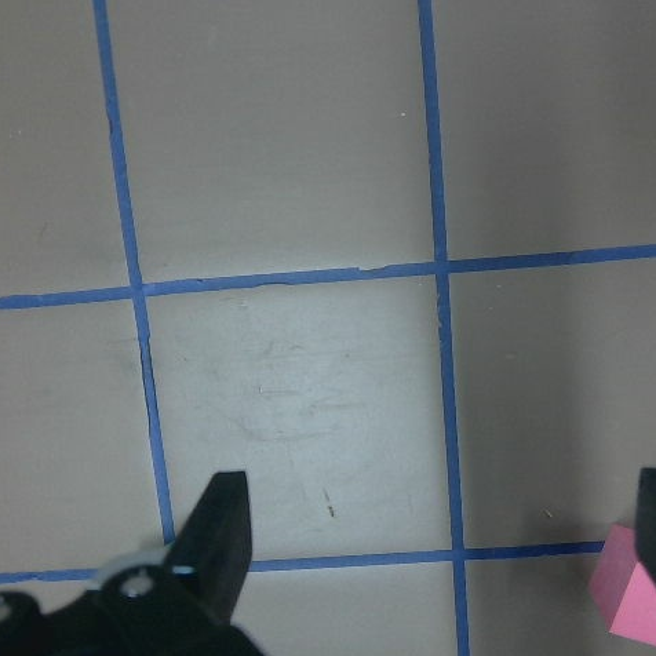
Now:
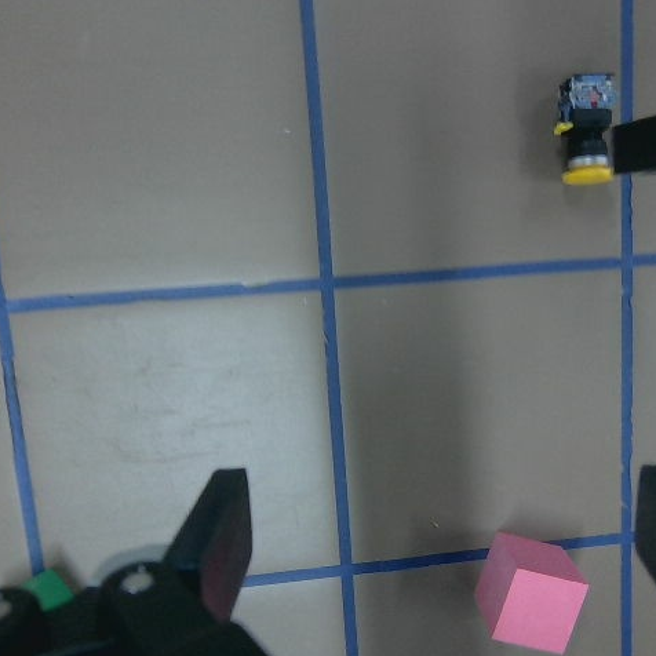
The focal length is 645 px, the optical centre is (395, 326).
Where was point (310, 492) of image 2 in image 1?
[423, 475]
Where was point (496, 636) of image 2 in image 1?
[614, 629]
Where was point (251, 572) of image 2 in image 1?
[366, 552]
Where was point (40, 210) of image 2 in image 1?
[174, 200]
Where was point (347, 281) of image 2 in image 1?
[462, 265]
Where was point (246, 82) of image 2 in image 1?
[364, 70]
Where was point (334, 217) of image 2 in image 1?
[449, 201]
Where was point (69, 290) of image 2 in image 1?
[199, 275]
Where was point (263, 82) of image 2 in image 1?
[382, 69]
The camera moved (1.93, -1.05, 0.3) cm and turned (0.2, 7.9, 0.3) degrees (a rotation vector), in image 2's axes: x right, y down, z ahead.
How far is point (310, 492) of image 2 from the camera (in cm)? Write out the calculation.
Same point in image 1: (423, 475)
Lens distortion: small
With the camera's turn undone = (423, 475) rotated by (-0.2, -7.9, -0.3) degrees = (335, 478)
Shift in x = 335 - 310 = 25 px
Pixels from centre = 335 - 395 = -60 px
Depth = (focal length * move right - pixels from centre * move ahead) / shift = (645 * 1.93 - (-60) * 0.3) / 25 = (1244.85 - (-18)) / 25 = 1262.85 / 25 = 50.5 cm
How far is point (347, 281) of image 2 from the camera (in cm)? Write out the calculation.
Same point in image 1: (462, 265)
Lens distortion: small
With the camera's turn undone = (462, 265) rotated by (-0.2, -7.9, -0.3) degrees = (372, 267)
Shift in x = 372 - 347 = 25 px
Pixels from centre = 372 - 395 = -23 px
Depth = (focal length * move right - pixels from centre * move ahead) / shift = (645 * 1.93 - (-23) * 0.3) / 25 = (1244.85 - (-6.9)) / 25 = 1251.75 / 25 = 50.1 cm
